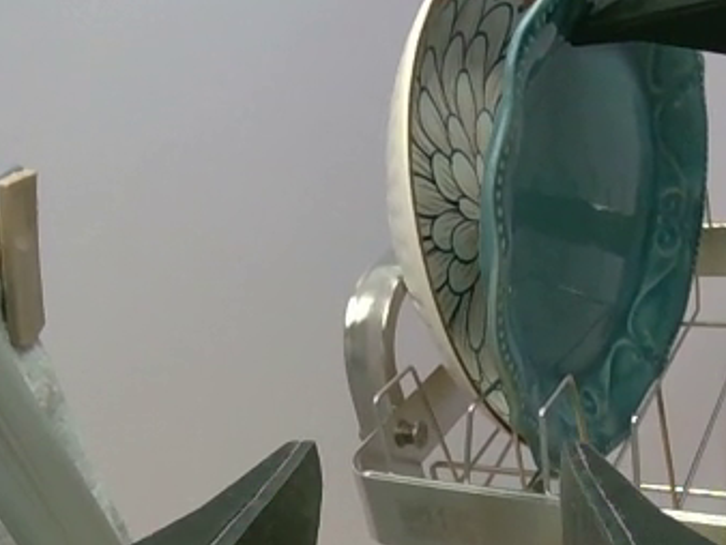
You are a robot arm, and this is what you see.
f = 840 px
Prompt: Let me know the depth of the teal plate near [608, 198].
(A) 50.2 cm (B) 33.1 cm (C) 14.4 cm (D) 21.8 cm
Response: (B) 33.1 cm

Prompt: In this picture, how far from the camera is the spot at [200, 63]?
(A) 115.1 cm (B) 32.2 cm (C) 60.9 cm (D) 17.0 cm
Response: (C) 60.9 cm

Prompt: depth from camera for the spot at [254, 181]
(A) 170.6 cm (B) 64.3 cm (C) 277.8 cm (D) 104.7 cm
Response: (B) 64.3 cm

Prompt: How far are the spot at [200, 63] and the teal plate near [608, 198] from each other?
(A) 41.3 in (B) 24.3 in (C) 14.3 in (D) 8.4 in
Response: (C) 14.3 in

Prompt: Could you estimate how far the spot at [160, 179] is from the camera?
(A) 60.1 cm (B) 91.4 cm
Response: (A) 60.1 cm

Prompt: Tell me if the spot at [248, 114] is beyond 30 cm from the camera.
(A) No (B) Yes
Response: (B) Yes

